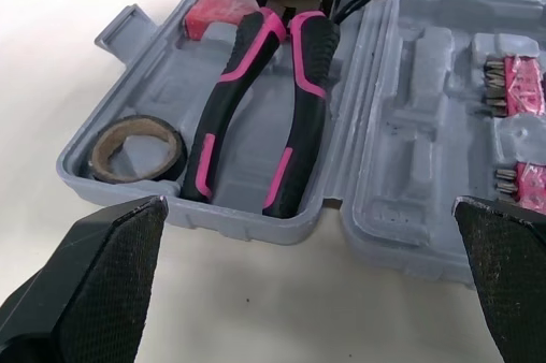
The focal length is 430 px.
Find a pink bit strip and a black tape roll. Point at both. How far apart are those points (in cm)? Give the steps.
Pink bit strip: pixel (272, 25), depth ≈ 20.1 cm
Black tape roll: pixel (110, 141), depth ≈ 20.8 cm
Gap in the image plane ≈ 9.6 cm
Depth gap = 20.8 - 20.1 = 0.7 cm
Total distance = sqrt(gap in the image plane^2 + depth gap^2) = sqrt(9.6^2 + 0.7^2) = 9.6 cm
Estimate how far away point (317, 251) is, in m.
0.175
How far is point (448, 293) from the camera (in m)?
0.162
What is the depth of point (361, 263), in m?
0.171
